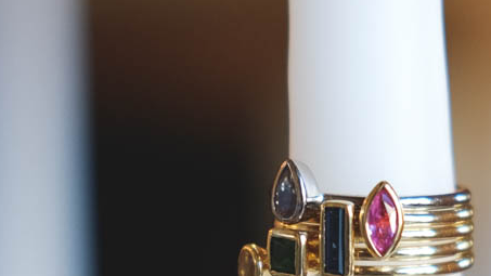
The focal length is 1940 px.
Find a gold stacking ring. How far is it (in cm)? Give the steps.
Position in the image: (358, 233)
Edges: (238, 253), (472, 228)
Apparent span = sqrt((472 - 238)^2 + (253 - 228)^2) = 235 px
True span ≈ 2.5 cm
Depth = focal length * true span / apparent span = 1940 * 2.5 / 235 = 20.6 cm
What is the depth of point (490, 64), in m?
0.321
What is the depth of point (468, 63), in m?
0.322
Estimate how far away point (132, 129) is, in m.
0.337
